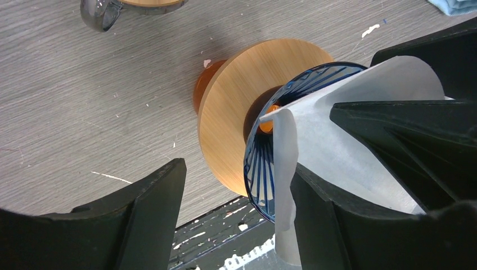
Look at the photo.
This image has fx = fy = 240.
Moving straight along its axis, the tool tip reaches the level of the round wooden disc seen at column 242, row 101 after four centimetres.
